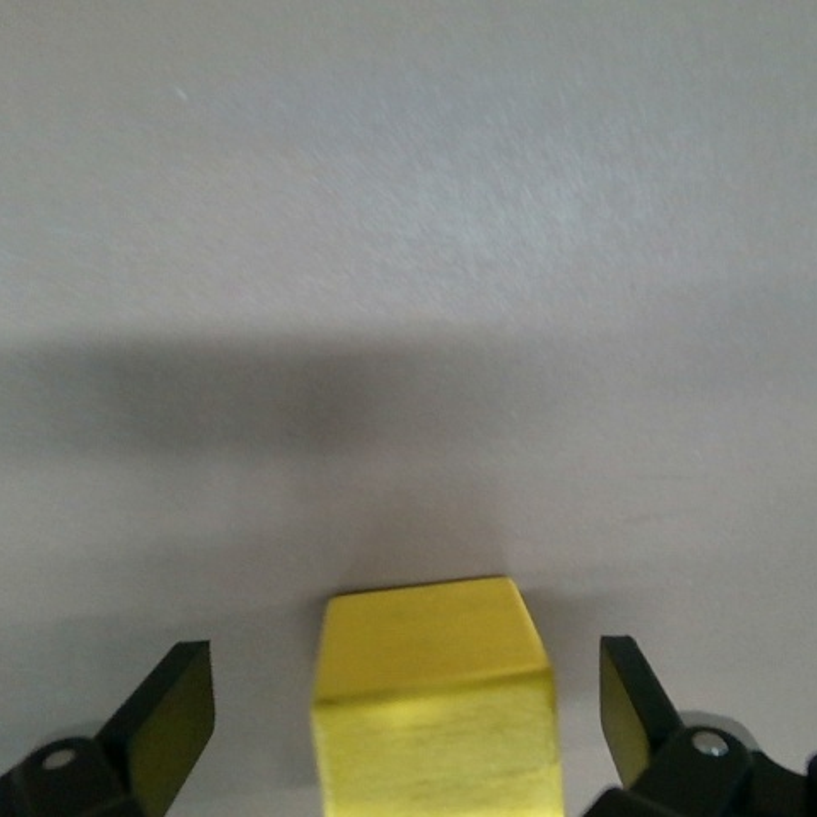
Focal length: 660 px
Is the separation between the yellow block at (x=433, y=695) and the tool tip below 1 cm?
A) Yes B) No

B)

